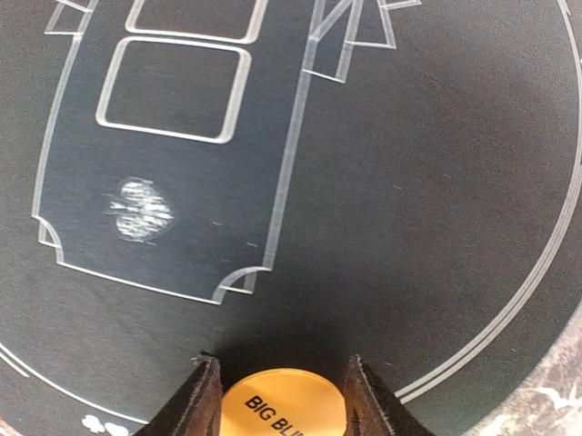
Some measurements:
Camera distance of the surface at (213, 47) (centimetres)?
Close to 9.1 centimetres.
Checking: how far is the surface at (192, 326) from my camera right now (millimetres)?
I'd estimate 95 millimetres.
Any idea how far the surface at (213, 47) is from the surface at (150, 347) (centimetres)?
Around 10.3 centimetres, point to point.
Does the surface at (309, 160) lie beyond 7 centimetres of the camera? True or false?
true
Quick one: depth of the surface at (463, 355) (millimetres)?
Estimated at 105 millimetres.
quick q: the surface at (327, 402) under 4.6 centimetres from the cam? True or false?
false
